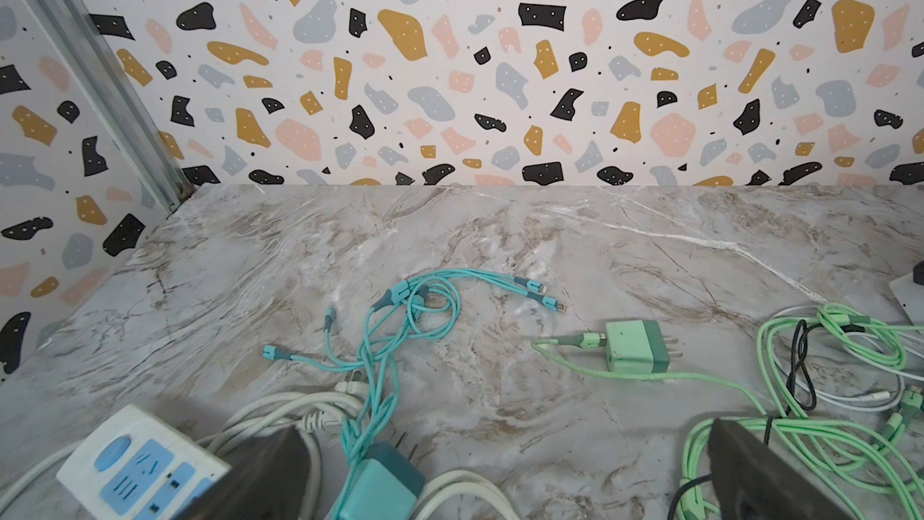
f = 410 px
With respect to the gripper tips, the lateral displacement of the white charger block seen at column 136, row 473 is 23.5 centimetres left.
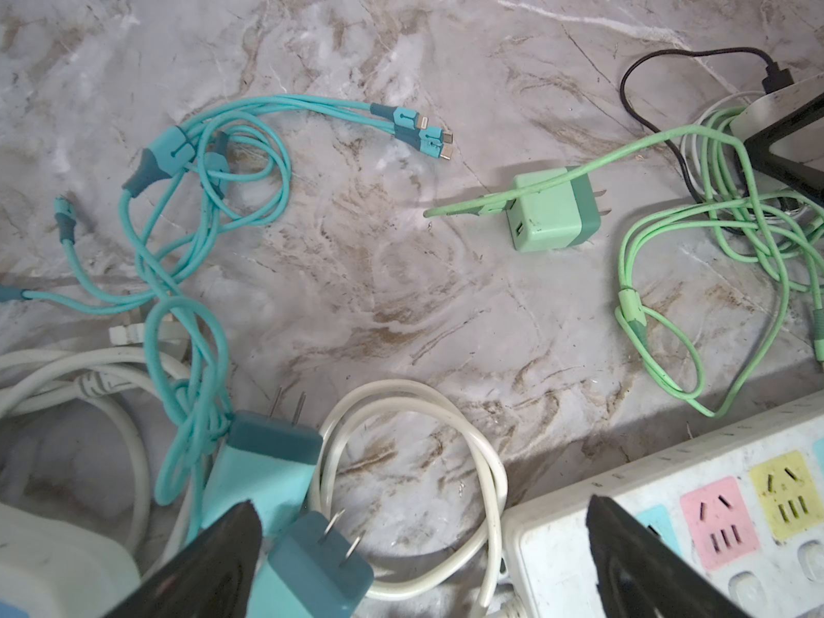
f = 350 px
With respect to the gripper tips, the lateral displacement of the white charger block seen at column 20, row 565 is 13.5 centimetres left.
